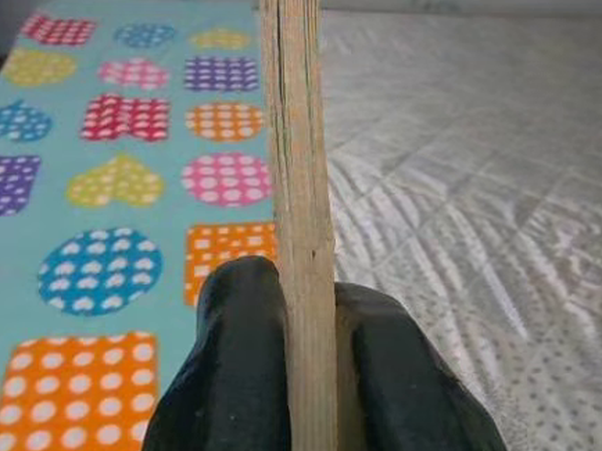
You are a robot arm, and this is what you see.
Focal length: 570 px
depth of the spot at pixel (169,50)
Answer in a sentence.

It's 104.9 centimetres away.

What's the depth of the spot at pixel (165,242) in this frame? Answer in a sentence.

It's roughly 63.3 centimetres from the lens.

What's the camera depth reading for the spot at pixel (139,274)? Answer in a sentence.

It's about 59.0 centimetres away.

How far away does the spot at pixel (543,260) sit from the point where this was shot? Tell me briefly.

67.1 centimetres from the camera.

